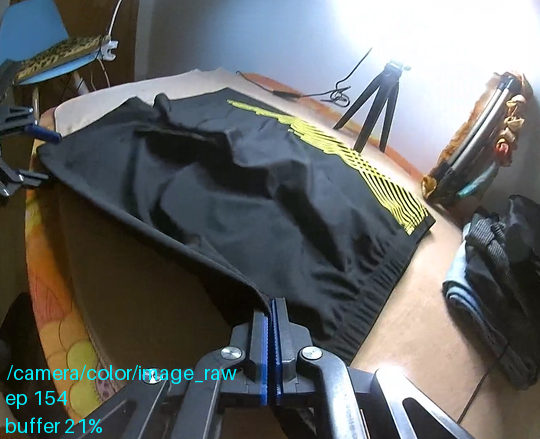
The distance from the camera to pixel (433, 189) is 36.4 cm.
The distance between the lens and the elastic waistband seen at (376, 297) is 19.7 cm.
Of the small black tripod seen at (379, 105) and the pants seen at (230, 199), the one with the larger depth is the small black tripod.
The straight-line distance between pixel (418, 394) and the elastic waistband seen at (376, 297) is 15.6 cm.
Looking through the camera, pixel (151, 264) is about 18.2 cm away.
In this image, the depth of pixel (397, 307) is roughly 21.4 cm.
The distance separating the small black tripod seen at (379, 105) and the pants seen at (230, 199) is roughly 31.3 cm.
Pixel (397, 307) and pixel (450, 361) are 9.5 cm apart.
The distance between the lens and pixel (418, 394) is 5.0 cm.
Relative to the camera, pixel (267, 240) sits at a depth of 22.3 cm.
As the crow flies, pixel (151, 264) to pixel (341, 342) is 15.8 cm.
